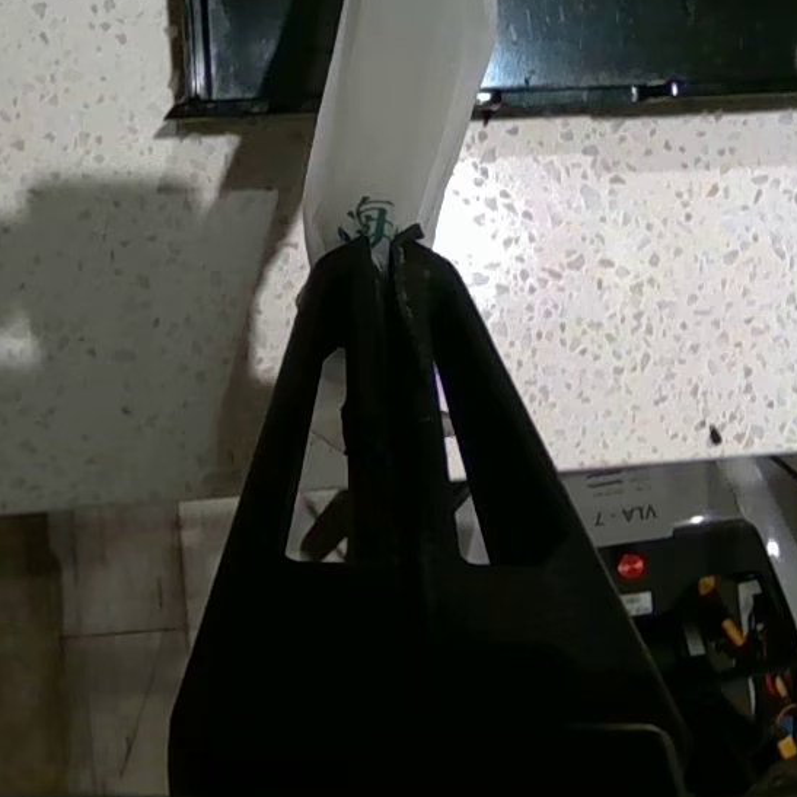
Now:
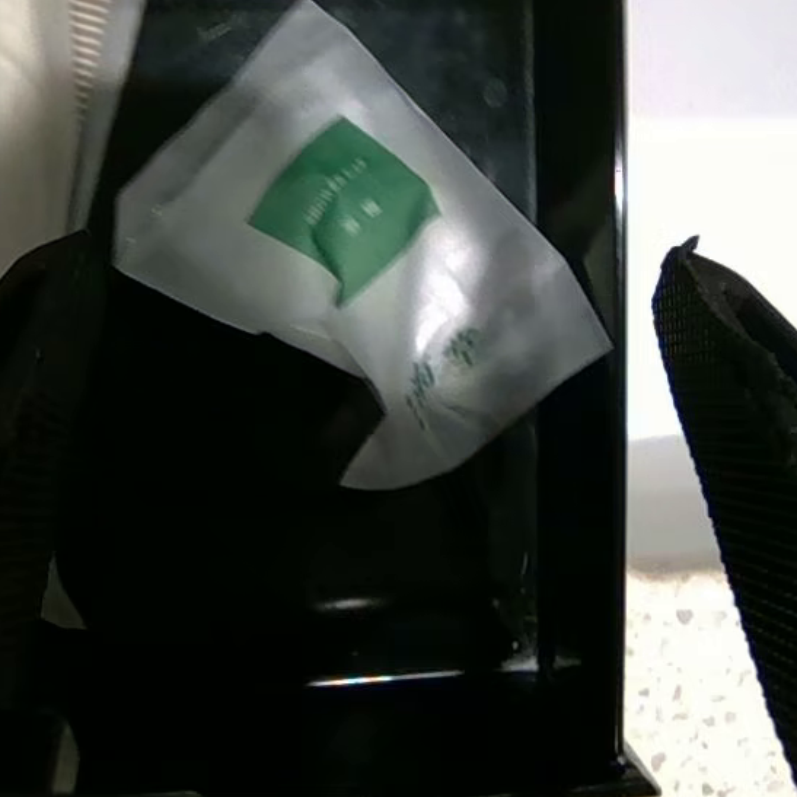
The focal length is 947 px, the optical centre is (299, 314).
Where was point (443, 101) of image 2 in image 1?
out of view
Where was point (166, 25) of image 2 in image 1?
out of view
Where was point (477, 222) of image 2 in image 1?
out of view
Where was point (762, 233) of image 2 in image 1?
out of view
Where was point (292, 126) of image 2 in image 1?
out of view
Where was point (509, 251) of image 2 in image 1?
out of view
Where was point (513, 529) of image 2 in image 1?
out of view
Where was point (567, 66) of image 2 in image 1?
out of view
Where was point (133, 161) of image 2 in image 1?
out of view
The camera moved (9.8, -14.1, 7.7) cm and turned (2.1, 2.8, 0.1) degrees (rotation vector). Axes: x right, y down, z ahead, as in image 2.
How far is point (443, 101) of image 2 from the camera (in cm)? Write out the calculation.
Same point in image 1: out of view, so can't triangulate
Depth by eye ~ 19.9 cm
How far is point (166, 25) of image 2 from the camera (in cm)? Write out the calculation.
Same point in image 1: out of view, so can't triangulate
Depth by eye ~ 19.4 cm
